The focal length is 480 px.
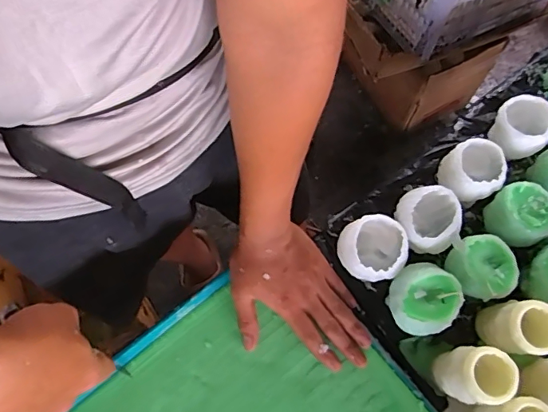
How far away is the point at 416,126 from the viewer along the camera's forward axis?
1341 millimetres

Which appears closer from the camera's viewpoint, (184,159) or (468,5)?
(184,159)

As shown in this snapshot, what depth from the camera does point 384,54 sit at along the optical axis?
3.248 feet

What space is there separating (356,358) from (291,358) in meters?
0.071

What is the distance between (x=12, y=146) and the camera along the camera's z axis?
373 millimetres

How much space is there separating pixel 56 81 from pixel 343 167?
1.147 m

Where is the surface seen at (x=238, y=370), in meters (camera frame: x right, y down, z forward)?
(-0.036, 0.177, 0.545)

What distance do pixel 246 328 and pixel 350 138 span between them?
0.972m

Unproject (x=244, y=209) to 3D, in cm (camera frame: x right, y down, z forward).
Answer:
(-2.9, 0.2, 50.1)

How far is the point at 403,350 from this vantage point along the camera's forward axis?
0.577 m

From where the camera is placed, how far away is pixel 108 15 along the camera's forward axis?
0.299 metres

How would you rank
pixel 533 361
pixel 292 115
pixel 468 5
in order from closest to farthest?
pixel 292 115 < pixel 533 361 < pixel 468 5

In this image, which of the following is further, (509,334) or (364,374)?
(364,374)

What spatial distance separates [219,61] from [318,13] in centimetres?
16.0

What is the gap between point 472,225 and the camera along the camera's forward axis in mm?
608

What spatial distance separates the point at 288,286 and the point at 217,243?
0.751 meters

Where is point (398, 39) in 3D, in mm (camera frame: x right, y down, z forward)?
(267, -355, 984)

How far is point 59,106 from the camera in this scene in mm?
323

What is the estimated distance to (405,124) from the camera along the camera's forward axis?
1.277 m

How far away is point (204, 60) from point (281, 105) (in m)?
0.103

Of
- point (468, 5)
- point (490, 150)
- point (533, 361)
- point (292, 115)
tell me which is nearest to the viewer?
point (292, 115)

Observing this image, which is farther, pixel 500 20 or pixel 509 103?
pixel 500 20

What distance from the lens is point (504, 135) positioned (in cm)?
57.9
